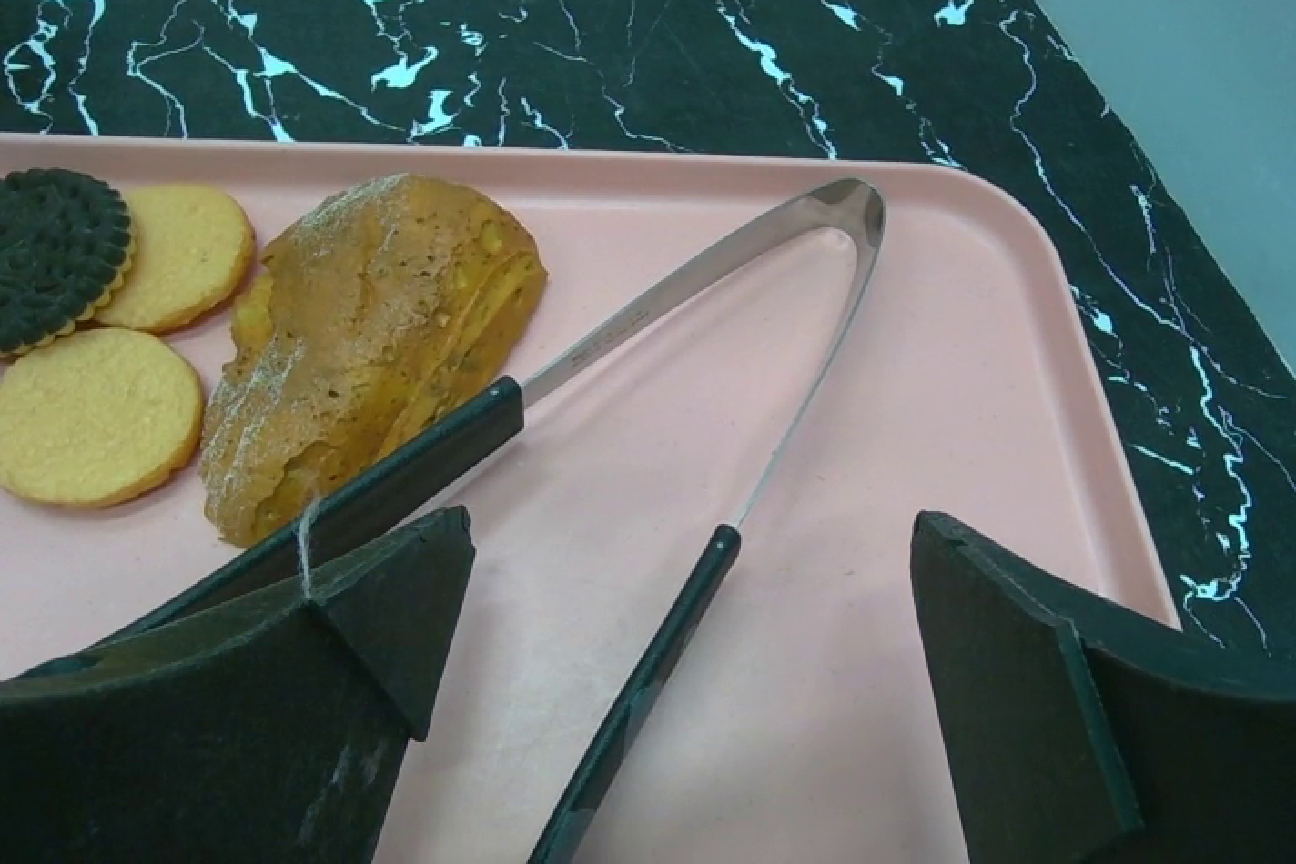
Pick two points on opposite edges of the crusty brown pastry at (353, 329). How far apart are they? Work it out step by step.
Physical size ~ 8.3 cm
Endpoints: (205, 431), (515, 218)
Size in pixels = sqrt((515 - 205)**2 + (431 - 218)**2) = 376 px
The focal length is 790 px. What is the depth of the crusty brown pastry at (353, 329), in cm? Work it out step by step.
Depth = focal length * physical size / size in pixels = 790 * 8.3 / 376 = 17.4 cm
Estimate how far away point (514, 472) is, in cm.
18.3
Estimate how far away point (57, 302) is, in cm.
17.0
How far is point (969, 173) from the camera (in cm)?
23.0
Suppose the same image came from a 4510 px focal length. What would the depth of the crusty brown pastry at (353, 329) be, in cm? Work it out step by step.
Depth = focal length * physical size / size in pixels = 4510 * 8.3 / 376 = 99.6 cm
